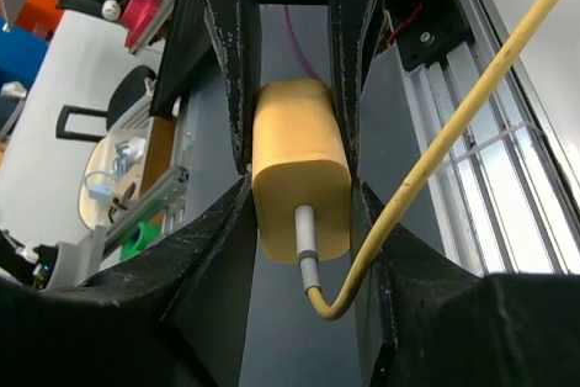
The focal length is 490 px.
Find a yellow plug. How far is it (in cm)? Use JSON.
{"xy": [299, 164], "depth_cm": 12.8}
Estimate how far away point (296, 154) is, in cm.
13.0
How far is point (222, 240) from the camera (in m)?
0.096
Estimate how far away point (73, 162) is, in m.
1.985
